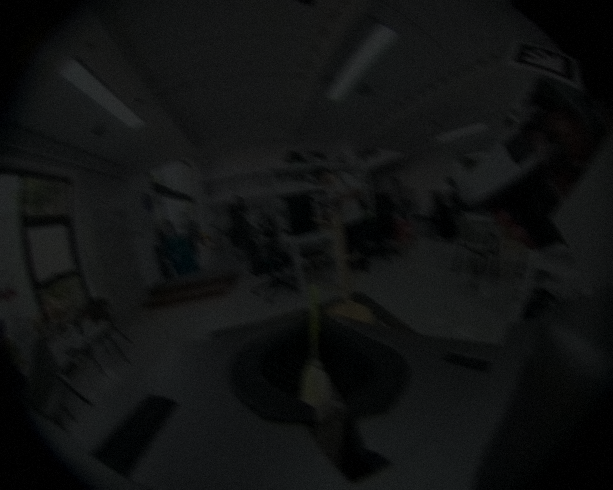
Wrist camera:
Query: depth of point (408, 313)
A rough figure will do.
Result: 4 feet
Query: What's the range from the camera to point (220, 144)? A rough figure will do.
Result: 7 feet
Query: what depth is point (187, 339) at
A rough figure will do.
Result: 3 feet
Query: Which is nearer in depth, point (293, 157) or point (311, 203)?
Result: point (311, 203)
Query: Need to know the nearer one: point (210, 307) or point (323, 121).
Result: point (210, 307)
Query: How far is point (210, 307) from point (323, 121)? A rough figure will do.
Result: 12 feet
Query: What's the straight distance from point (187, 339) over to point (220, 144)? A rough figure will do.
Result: 10 feet
